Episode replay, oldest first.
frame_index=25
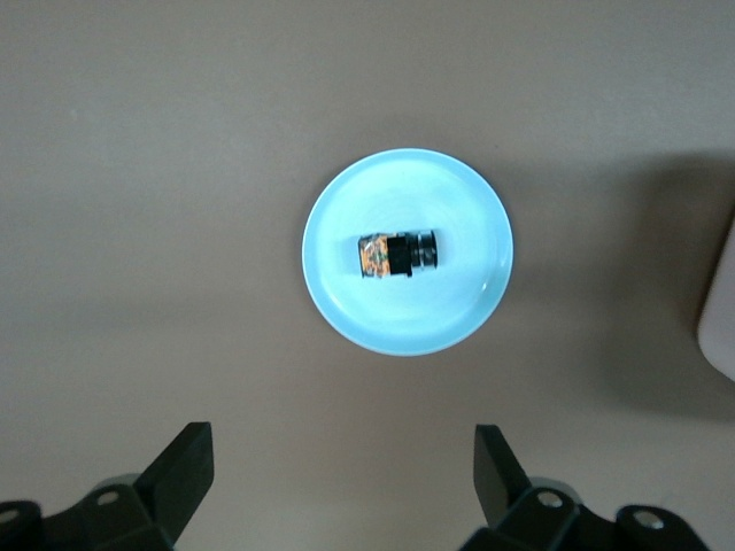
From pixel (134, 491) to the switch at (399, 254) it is 11.4 inches.
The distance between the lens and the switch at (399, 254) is 14.9 inches.
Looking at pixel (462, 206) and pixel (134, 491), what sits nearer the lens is pixel (134, 491).
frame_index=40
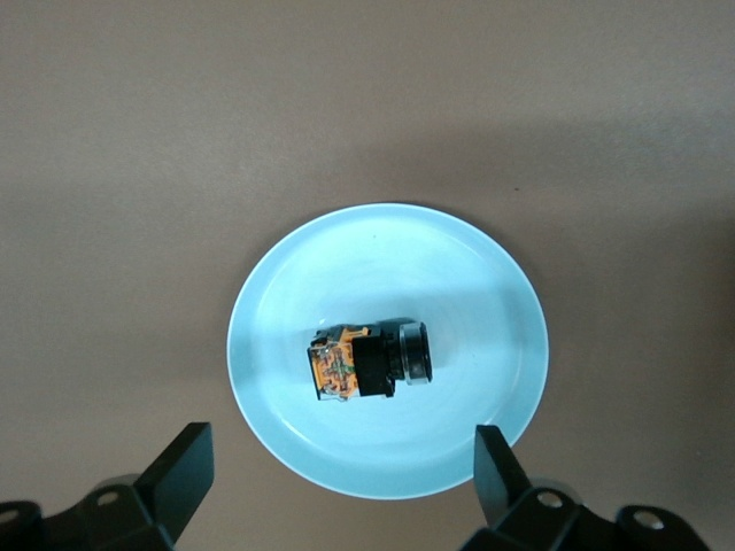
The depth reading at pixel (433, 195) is 9.9 inches.
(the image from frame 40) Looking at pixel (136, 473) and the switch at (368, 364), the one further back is pixel (136, 473).
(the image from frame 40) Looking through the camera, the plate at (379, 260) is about 10.1 inches away.
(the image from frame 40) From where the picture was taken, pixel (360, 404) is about 11.1 inches away.
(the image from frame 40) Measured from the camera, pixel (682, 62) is 9.1 inches away.
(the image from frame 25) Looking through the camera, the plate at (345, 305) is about 16.5 inches away.
